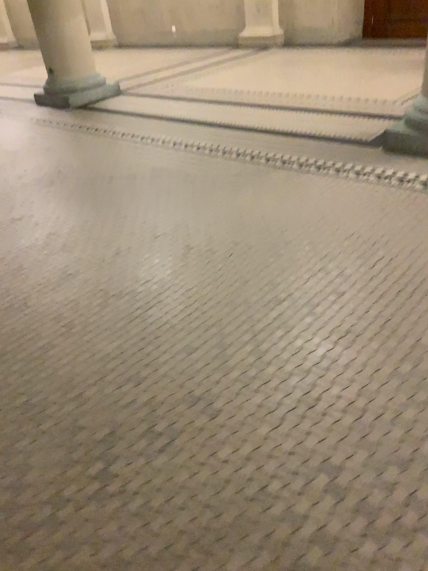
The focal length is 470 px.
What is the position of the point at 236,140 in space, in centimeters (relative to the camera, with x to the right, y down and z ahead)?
(16, -98, 334)

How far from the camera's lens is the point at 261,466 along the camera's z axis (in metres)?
1.17

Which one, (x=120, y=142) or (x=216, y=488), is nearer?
(x=216, y=488)

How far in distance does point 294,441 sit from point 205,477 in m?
0.24

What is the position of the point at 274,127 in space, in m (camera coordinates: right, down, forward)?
(0.46, -1.13, 3.54)

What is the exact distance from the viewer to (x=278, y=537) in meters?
1.02

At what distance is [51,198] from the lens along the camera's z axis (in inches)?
112

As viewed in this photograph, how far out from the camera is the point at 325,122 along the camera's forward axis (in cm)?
347

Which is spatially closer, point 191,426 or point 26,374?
point 191,426

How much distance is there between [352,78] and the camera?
4699 mm

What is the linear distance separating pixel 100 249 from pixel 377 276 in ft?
4.02

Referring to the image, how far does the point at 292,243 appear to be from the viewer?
2.05 meters

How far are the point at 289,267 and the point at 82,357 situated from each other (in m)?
0.86

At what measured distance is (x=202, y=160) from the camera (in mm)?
3123

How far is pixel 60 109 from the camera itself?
494 centimetres

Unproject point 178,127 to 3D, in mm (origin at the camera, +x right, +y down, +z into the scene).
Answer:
(-280, -1230, 3834)

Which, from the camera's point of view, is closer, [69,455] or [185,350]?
[69,455]

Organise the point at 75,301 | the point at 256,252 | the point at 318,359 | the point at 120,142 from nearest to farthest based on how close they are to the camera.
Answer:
1. the point at 318,359
2. the point at 75,301
3. the point at 256,252
4. the point at 120,142

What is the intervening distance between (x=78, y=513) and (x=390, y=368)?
0.92 meters

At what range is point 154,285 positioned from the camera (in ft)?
6.22

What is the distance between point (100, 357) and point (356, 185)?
164cm

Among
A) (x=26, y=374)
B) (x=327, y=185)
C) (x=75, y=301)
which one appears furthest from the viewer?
(x=327, y=185)

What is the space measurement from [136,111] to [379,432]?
12.9ft
